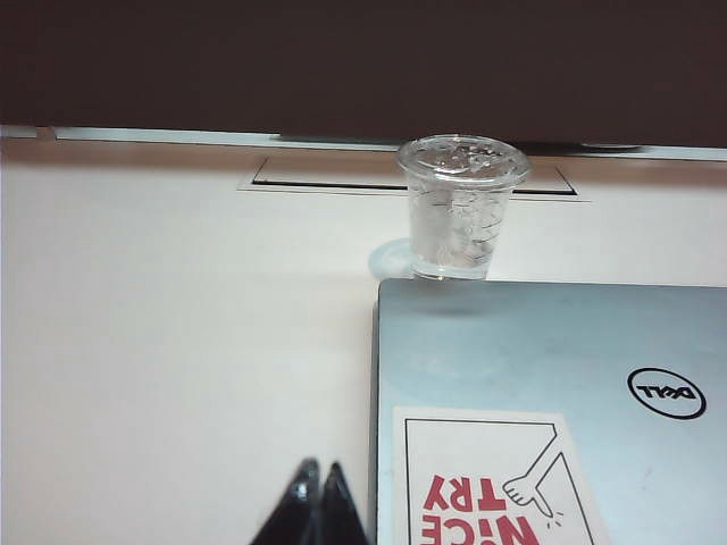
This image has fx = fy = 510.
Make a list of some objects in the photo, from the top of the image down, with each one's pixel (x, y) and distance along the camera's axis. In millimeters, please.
clear plastic cup: [460, 187]; 342 mm
silver laptop: [637, 375]; 304 mm

